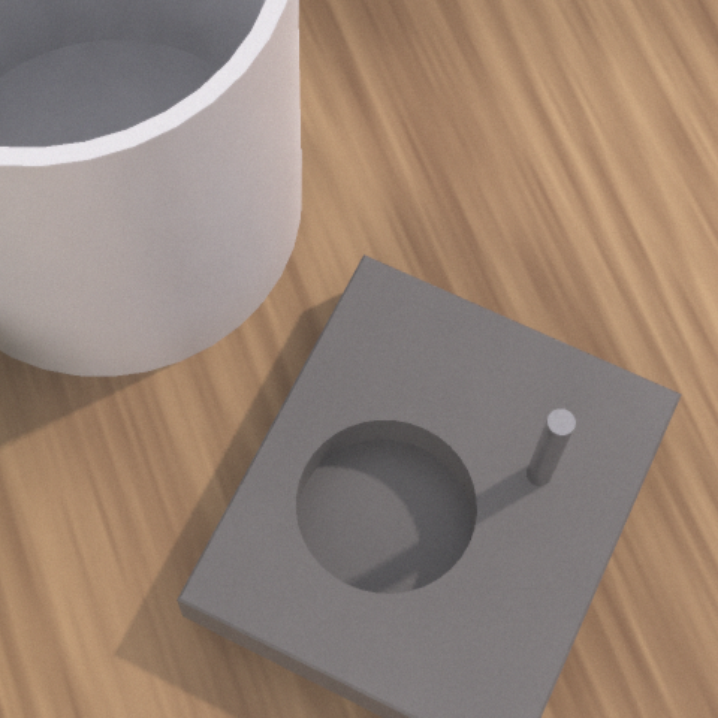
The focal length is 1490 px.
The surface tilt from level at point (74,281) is 90°.
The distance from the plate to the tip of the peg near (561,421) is 1.0 inches.
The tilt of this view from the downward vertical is 23°.
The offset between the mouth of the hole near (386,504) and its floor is 0.4 inches.
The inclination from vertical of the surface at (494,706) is 90°.
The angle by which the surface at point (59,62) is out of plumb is 90°.
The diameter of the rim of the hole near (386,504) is 1.2 inches.
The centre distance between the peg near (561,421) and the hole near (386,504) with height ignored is 1.1 inches.
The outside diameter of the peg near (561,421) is 0.2 inches.
